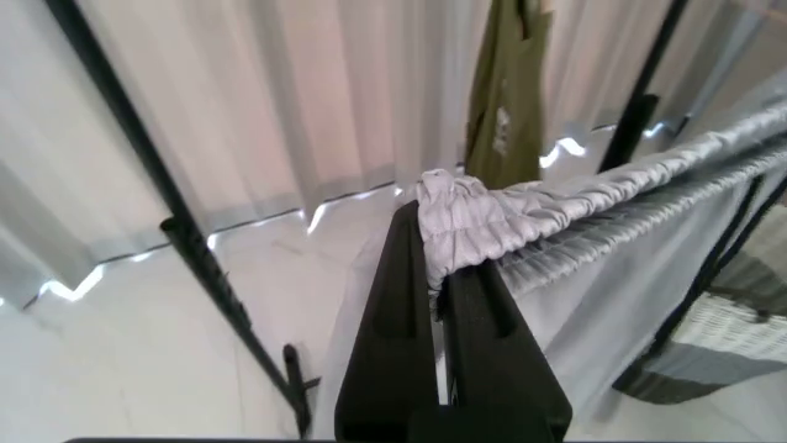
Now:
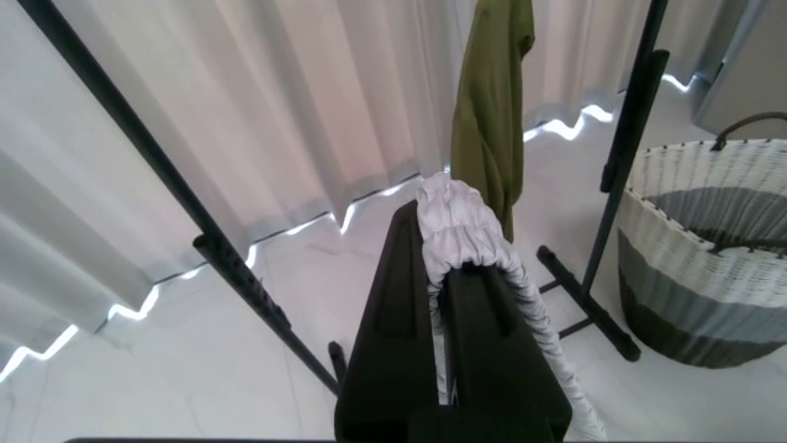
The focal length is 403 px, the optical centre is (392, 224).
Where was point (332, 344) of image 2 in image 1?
[287, 347]
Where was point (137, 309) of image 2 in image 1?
[73, 288]
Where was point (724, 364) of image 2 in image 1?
[667, 401]
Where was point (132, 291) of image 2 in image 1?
[71, 269]
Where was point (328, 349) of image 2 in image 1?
[283, 352]
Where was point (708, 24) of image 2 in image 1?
[679, 78]
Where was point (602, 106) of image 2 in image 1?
[577, 140]
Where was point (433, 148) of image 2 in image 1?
[414, 157]
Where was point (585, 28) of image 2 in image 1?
[572, 64]
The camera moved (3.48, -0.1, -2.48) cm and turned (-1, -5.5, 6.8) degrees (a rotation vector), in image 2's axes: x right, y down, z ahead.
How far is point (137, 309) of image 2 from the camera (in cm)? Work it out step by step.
In image 1: (73, 288)
Lens distortion: small
Corrected for the turn = (73, 288) rotated by (1, 5.5, -6.8) degrees = (141, 309)
Shift in x = 141 - 137 = 4 px, too small to triangulate
Estimated depth ≈ 143.1 cm
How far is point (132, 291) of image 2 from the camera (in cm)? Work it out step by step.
In image 1: (71, 269)
Lens distortion: small
Corrected for the turn = (71, 269) rotated by (1, 5.5, -6.8) degrees = (137, 292)
Shift in x = 137 - 132 = 5 px, too small to triangulate
Estimated depth ≈ 141.7 cm
